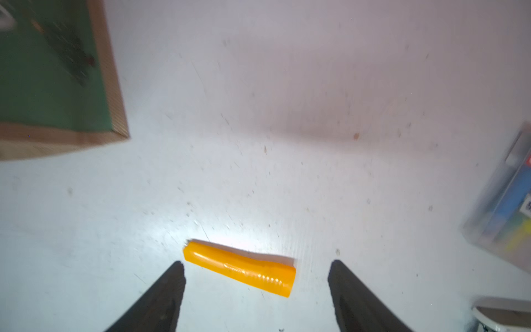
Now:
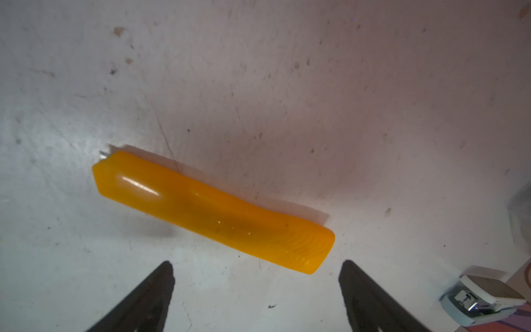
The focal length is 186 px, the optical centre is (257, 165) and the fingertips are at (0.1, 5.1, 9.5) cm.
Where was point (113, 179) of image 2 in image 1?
[189, 253]
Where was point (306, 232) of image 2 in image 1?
[276, 268]
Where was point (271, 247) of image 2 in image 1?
[258, 279]
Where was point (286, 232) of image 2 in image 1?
[263, 269]
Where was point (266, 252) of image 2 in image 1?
[257, 282]
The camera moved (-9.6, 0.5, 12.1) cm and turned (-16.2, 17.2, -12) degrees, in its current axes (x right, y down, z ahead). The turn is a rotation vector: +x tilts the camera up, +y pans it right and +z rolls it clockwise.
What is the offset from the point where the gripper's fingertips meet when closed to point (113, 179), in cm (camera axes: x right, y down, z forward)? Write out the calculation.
In image 1: (189, 253)
Lens distortion: small
With the camera's turn undone = (189, 253) rotated by (16.2, -17.2, 12) degrees = (111, 182)
Parallax in y = 182 − 179 = 3 px, too small to triangulate
Estimated depth ≈ 8.5 cm
Right of the camera = (x − centre x) × depth ÷ focal length = (113 − 257) × 8.5 ÷ 186 = -6.6 cm
Down from the camera = (y − centre y) × depth ÷ focal length = (179 − 165) × 8.5 ÷ 186 = 0.6 cm
Offset = (right, down, depth) − fingertips = (-6.6, 0.6, 8.5) − (0.1, 5.1, 9.5) = (-6.7, -4.5, -1.0) cm
Between the fingers? no
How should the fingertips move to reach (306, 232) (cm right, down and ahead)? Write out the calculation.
In image 1: (276, 268)
Lens distortion: small
With the camera's turn undone = (276, 268) rotated by (16.2, -17.2, 12) degrees = (205, 205)
Parallax in x = 205 − 306 = -101 px
Pixels from centre = 205 − 257 = -52 px
Depth = (focal length × move right − pixels from centre × move ahead) ÷ parallax = (186 × (-9.6) − (-52) × 12.1) ÷ (-101) = (-1785.6 − (-629.2)) ÷ (-101) = -1156.4 ÷ (-101) = 11.4 cm
Right of the camera ≈ 3.0 cm
Down from the camera ≈ 3.9 cm
Offset = (right, down, depth) − fingertips = (3.0, 3.9, 11.4) − (0.1, 5.1, 9.5) = (2.9, -1.2, 1.9) cm
Between the fingers? no
